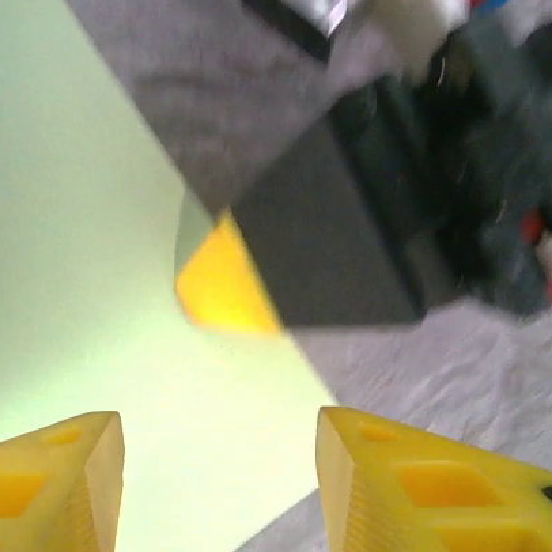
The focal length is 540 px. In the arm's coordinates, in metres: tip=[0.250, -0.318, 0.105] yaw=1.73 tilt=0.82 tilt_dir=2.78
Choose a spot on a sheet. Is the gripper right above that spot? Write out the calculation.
Sheet: pixel (12, 223)
Going straight down, the gripper lands at: (86, 408)
Gap right in the picture ≈ -0.027 m
Gap up in the picture ≈ 0.057 m
Picture right, in the arm's axes = (cos(yaw), sin(yaw)) = (cos(1.73), sin(1.73)) = (-0.159, 0.987)
Picture up, in the arm's axes = (-sin(yaw), cos(yaw)) = (-0.987, -0.159)
Move = gap right × picture right + gap up × picture up = -0.027 × (-0.159, 0.987) + 0.057 × (-0.987, -0.159) = (-0.052, -0.036) m
New position = tip + move = (0.250, -0.318) + (-0.052, -0.036) = (0.198, -0.354) m
Length of the move = √((-0.052)² + (-0.036)²) = 0.063 m
Lined up (within 0.02 m)? 0.063 ≥ 0.02, so no
